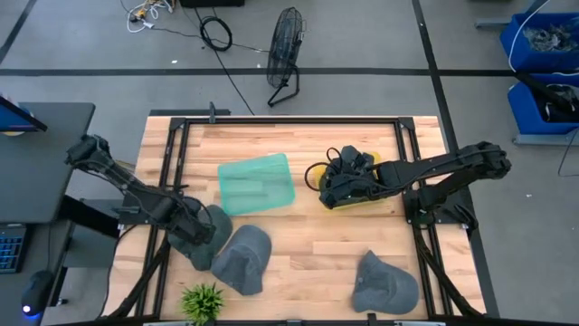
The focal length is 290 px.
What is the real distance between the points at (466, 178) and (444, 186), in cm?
8.5
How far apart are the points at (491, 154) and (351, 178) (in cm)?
34.0
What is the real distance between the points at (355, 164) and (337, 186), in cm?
16.0
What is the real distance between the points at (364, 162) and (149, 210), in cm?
58.2
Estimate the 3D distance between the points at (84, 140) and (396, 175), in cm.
76.8
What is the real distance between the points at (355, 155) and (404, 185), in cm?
18.8
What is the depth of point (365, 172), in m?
0.704
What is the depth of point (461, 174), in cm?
77.1
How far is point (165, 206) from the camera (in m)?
0.697
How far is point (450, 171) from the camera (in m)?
0.660
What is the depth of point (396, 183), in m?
0.661
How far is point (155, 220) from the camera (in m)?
0.694
